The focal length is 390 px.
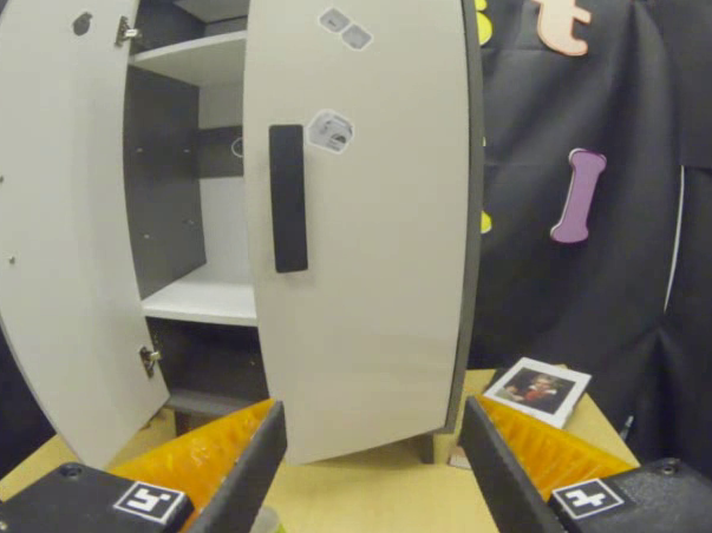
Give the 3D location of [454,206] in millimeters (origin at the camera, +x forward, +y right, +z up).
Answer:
(426, 114, 79)

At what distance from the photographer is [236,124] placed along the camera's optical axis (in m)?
0.674

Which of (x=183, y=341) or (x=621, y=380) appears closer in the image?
(x=183, y=341)

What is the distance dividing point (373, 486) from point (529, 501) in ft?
2.056

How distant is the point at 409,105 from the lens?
363 mm

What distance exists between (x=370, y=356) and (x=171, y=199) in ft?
1.548

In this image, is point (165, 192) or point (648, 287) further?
point (648, 287)

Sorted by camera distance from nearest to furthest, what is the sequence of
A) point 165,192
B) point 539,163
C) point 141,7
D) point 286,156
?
point 286,156 → point 141,7 → point 165,192 → point 539,163

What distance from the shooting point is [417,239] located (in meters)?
0.415

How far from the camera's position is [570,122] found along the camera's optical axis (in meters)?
0.868

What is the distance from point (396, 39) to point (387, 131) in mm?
121

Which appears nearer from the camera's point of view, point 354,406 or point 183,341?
point 354,406

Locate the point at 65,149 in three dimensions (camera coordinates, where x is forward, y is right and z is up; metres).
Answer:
(0.342, -0.360, 0.161)

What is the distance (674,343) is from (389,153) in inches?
48.25

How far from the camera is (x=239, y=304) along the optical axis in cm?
57.2

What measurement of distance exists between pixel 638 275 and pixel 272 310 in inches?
44.44

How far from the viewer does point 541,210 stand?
3.154 ft

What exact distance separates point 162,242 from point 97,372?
0.283m

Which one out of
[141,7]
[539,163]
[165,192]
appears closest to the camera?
[141,7]

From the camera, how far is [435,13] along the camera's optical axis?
1.119 ft

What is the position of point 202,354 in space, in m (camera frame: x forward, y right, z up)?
(0.746, -0.329, -0.215)

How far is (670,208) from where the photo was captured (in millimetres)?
855

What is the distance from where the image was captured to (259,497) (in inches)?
3.99
